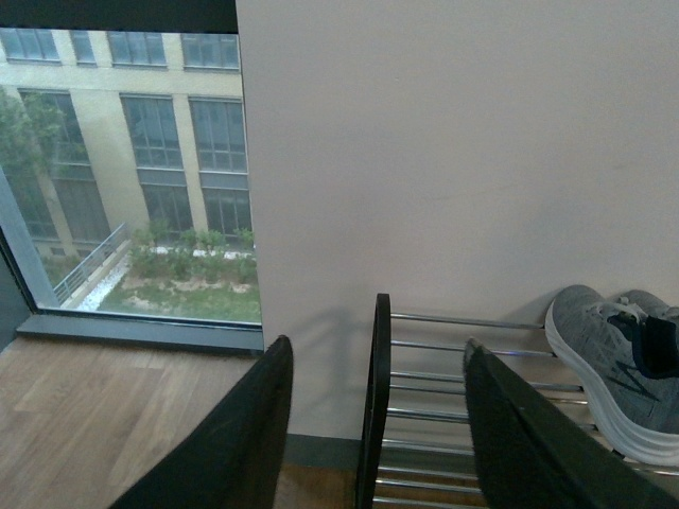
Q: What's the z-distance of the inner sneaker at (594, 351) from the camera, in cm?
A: Roughly 48.1 centimeters from the viewpoint.
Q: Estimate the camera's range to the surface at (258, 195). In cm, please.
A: Roughly 55.7 centimeters.
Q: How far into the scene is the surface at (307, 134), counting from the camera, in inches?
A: About 19.9 inches from the camera.
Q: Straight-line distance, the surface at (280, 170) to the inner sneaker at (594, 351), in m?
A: The distance is about 0.429 meters.
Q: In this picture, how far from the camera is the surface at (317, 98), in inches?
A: Maybe 19.0 inches.
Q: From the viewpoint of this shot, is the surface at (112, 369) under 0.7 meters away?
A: Nope.
